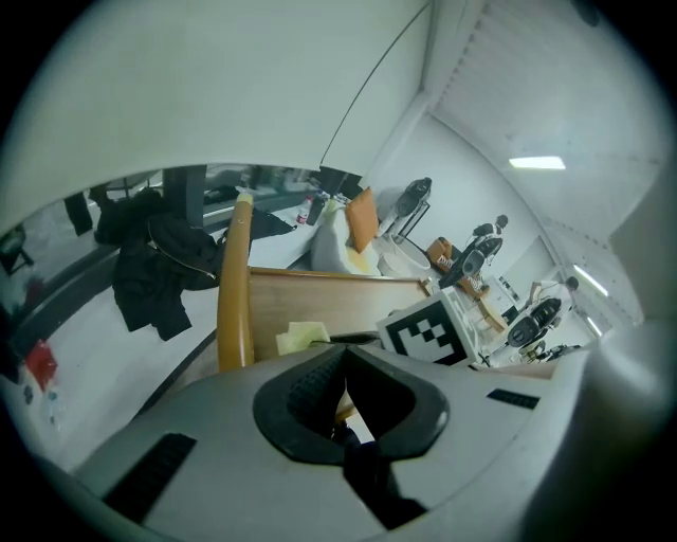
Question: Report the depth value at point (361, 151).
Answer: About 151.8 centimetres.

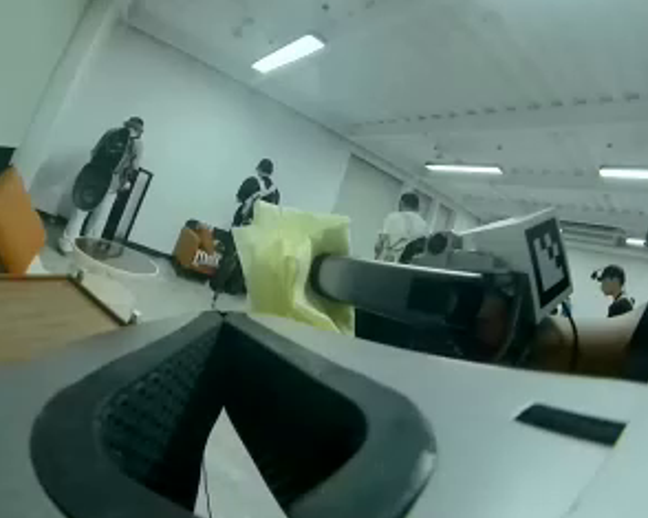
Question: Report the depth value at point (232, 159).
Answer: About 423.3 centimetres.

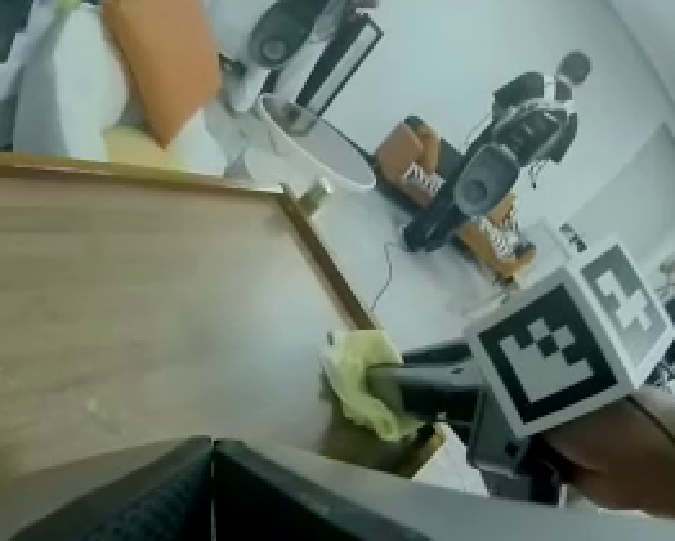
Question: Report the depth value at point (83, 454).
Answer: About 14.6 centimetres.

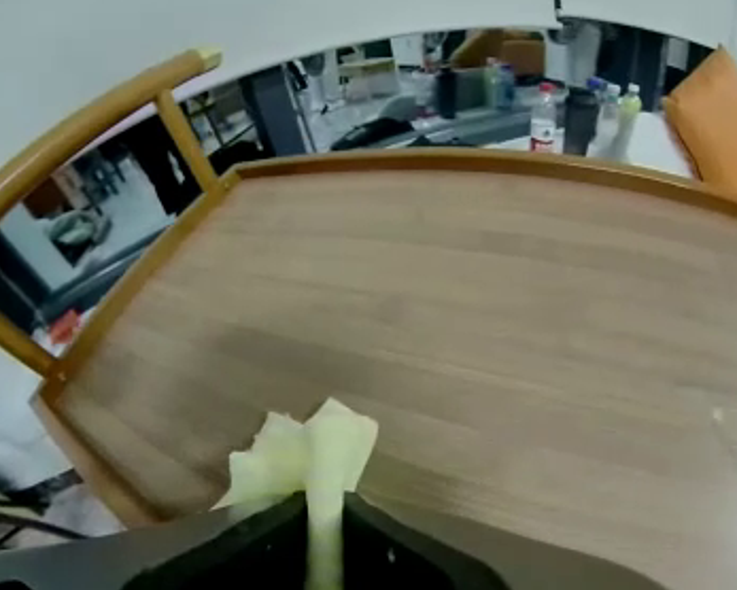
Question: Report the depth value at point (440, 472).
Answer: About 10.7 centimetres.

